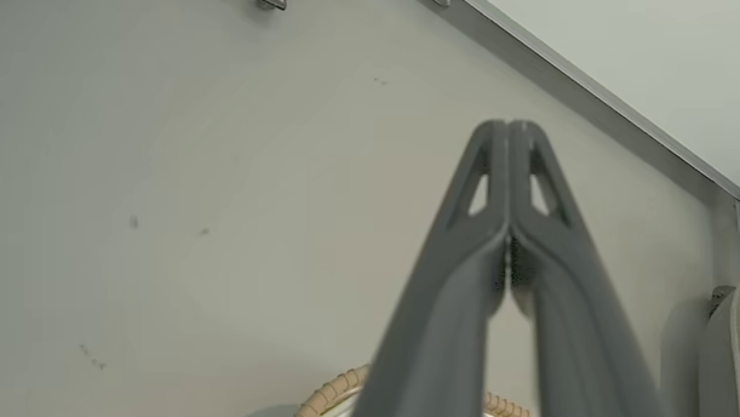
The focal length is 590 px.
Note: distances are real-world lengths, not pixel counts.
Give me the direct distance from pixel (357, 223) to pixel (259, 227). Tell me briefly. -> Somewhere around 0.100 meters.
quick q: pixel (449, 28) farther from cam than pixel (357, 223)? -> Yep.
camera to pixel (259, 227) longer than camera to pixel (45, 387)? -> Yep.
